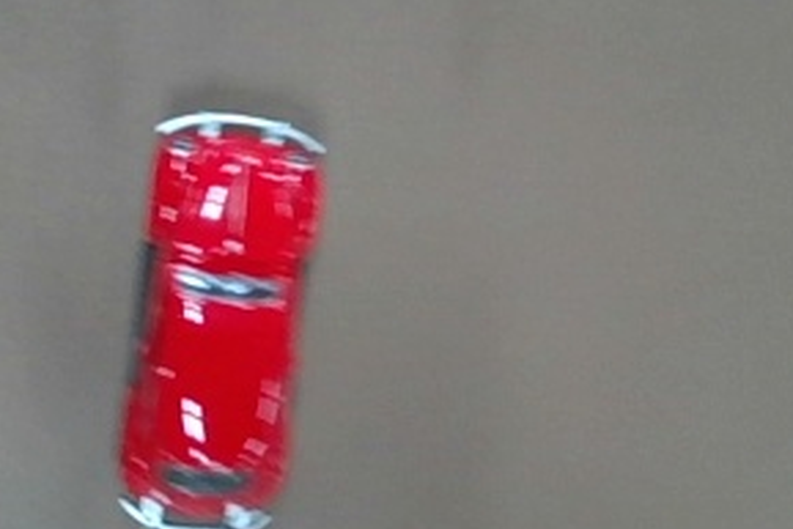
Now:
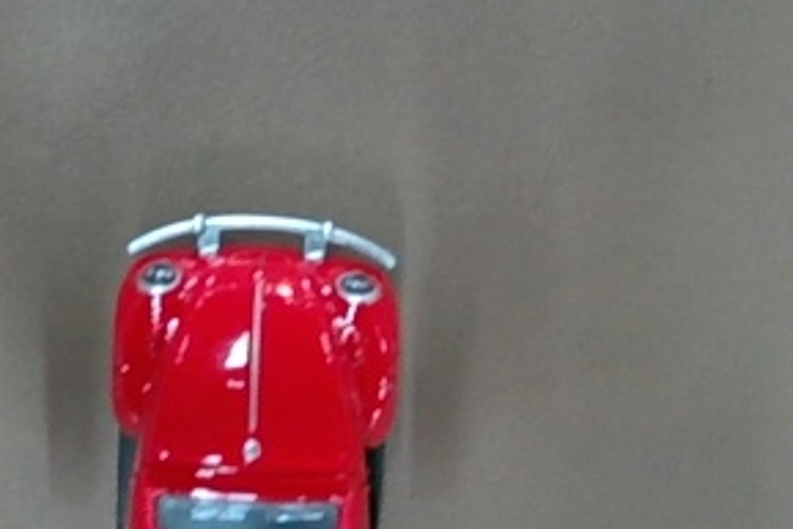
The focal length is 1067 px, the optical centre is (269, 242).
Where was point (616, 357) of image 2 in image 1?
[450, 221]
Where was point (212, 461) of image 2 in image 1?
[214, 254]
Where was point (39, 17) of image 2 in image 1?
out of view
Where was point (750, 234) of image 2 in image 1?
[535, 151]
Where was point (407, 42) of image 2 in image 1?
[338, 17]
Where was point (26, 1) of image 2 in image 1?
out of view
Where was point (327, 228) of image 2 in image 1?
[286, 127]
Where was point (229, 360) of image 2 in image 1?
[225, 196]
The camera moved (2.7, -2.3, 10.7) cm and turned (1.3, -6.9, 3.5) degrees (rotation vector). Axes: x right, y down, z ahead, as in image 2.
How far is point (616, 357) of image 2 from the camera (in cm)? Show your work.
Same point in image 1: (450, 221)
Lens distortion: small
With the camera's turn undone = (450, 221) rotated by (-1.3, 6.9, -3.5) degrees = (585, 230)
Parallax in y = 230 - 357 = -127 px
Pixels from centre = 230 - 242 = -12 px
Depth = (focal length × move down - pixels from centre × move ahead) / parallax = (1067 × (-2.3) - (-12) × 10.7) / (-127) = (-2454.1 - (-128.4)) / (-127) = -2325.7 / (-127) = 18.3 cm
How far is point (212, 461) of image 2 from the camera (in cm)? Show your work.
Same point in image 1: (214, 254)
Lens distortion: small
With the camera's turn undone = (214, 254) rotated by (-1.3, 6.9, -3.5) degrees = (344, 278)
Parallax in y = 278 - 461 = -183 px
Pixels from centre = 278 - 242 = 36 px
Depth = (focal length × move down - pixels from centre × move ahead) / parallax = (1067 × (-2.3) - 36 × 10.7) / (-183) = (-2454.1 - 385.2) / (-183) = -2839.3 / (-183) = 15.5 cm
